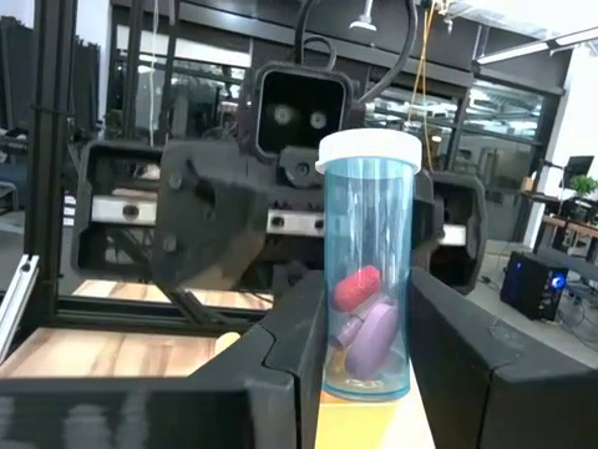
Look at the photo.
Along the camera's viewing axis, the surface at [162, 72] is 381.5 cm out.
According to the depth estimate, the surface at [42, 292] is 59.1 cm from the camera.
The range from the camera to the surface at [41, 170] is 55.6 cm.
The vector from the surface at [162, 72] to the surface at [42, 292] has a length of 365.5 cm.
